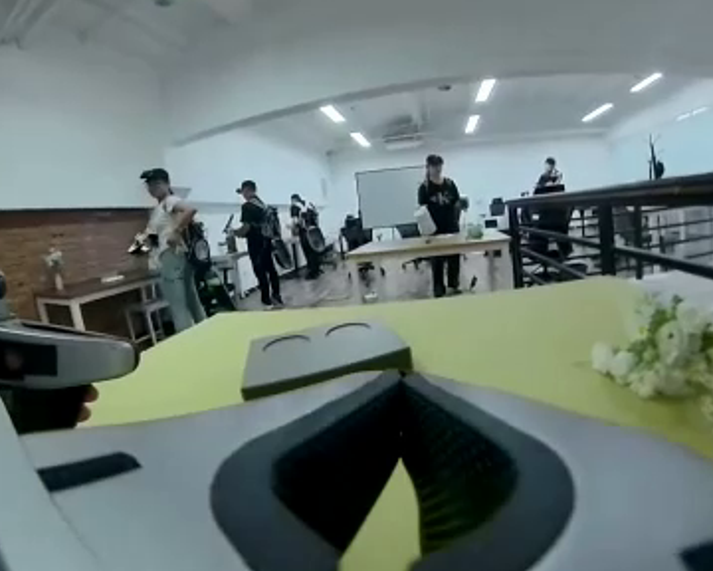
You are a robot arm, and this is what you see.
> What depth does the camera see the spot at pixel (201, 88) at? Reply in plain English.
Measured from the camera, the spot at pixel (201, 88) is 2.75 m away.
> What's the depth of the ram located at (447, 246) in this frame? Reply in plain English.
I'd need a view that shows the ram, and this one doesn't.
> The box located at (323, 355): less than 0.3 m from camera?
No
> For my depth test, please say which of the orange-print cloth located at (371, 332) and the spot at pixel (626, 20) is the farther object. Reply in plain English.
The camera can't see the orange-print cloth from here.
